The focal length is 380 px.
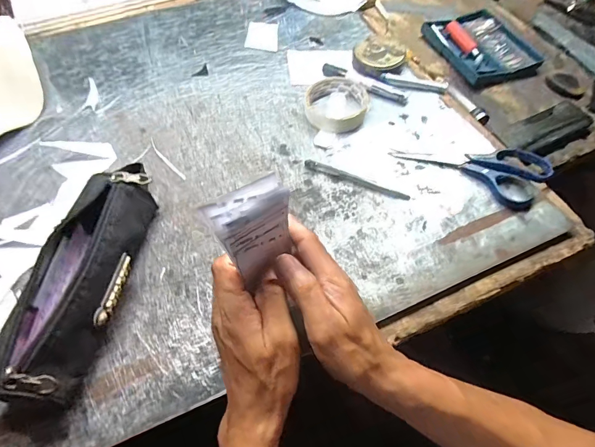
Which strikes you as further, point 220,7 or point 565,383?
point 565,383

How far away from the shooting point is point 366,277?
0.395 meters

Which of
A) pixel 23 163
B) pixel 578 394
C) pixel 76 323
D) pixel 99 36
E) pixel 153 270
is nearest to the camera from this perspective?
pixel 76 323

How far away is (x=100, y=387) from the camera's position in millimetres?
343

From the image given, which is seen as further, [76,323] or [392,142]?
[392,142]

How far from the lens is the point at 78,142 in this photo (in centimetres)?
49.2

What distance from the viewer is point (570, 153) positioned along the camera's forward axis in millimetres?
525

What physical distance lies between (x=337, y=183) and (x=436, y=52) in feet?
1.119

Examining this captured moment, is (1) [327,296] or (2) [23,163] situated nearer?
(1) [327,296]

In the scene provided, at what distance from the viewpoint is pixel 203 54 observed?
0.595 metres

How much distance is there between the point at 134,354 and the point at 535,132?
56.9 centimetres

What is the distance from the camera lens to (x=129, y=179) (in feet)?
1.289

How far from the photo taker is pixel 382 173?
46.8 cm

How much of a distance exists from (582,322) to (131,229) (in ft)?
4.469

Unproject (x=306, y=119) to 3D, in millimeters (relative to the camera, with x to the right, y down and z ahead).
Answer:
(12, -141, 520)

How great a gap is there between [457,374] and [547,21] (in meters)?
1.132

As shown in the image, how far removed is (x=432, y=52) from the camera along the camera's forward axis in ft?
2.082

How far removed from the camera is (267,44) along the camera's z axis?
60.7 centimetres

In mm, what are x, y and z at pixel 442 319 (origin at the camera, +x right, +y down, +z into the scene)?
(143, 95, 379)

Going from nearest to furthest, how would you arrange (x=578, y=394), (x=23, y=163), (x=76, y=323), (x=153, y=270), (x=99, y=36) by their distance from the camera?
(x=76, y=323), (x=153, y=270), (x=23, y=163), (x=99, y=36), (x=578, y=394)

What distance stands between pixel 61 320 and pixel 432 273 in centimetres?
34.1

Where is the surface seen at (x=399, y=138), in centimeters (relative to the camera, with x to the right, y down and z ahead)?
(13.2, -11.1, 50.0)

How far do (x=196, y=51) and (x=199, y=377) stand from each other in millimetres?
485
